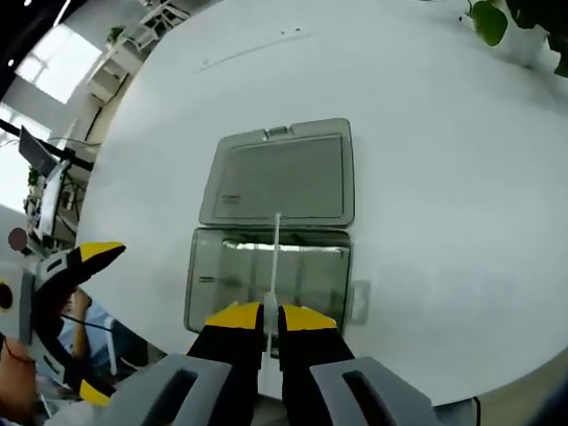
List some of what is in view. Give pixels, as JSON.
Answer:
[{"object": "clear divider", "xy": [270, 308]}]

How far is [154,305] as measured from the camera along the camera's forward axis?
0.922 feet

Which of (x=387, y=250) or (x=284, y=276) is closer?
(x=387, y=250)

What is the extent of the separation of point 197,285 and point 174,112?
369 millimetres

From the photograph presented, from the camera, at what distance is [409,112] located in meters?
0.217

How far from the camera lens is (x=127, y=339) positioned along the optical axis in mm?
657

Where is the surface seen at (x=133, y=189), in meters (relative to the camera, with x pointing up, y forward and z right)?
(0.047, 0.378, -0.311)

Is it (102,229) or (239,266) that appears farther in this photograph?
(102,229)

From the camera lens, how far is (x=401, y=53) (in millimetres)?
238

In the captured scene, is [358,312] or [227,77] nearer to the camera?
[358,312]

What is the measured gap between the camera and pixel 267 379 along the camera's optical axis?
0.647 ft

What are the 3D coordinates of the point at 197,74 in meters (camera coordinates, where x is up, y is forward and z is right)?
(0.320, 0.409, -0.195)

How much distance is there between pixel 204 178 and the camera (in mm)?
304

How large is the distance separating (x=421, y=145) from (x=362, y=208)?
0.335 ft

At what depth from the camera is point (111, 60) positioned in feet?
7.812

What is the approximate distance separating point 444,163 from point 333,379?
23.5 centimetres

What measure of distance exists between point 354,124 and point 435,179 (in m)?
0.114

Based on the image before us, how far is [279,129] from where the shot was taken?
23.9 cm
